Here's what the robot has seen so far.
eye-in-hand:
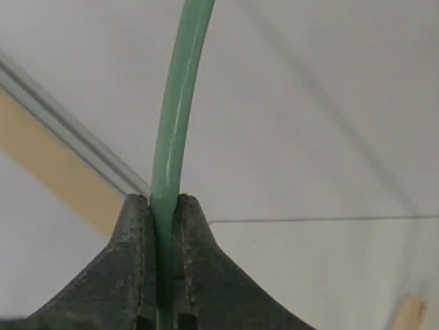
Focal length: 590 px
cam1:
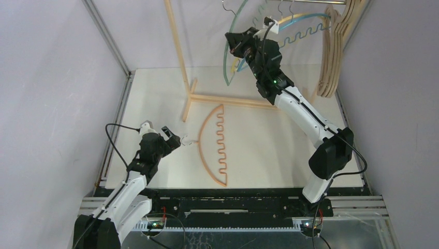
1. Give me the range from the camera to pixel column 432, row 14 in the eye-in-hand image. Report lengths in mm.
About 451 millimetres
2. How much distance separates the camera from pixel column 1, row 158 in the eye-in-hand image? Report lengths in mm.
About 761 millimetres
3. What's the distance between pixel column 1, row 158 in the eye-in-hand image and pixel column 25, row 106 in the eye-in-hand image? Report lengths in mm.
About 76 millimetres
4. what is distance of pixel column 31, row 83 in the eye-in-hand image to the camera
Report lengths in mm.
About 769 millimetres
